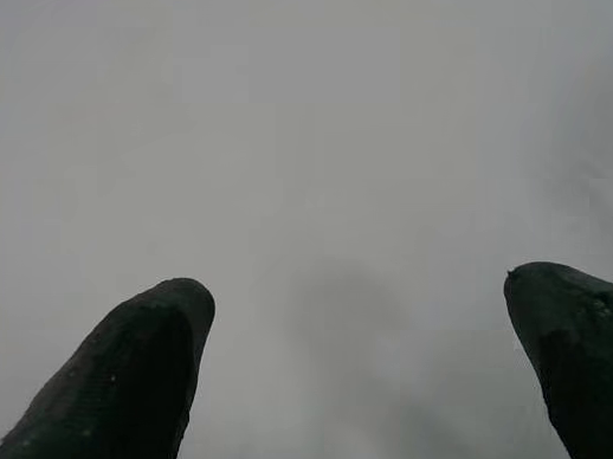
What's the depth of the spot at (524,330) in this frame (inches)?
3.5
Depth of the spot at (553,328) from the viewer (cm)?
7.7
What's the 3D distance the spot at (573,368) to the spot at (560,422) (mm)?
11
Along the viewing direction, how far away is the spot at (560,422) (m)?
0.076
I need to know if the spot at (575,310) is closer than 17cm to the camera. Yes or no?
yes
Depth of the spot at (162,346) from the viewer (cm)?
7.5
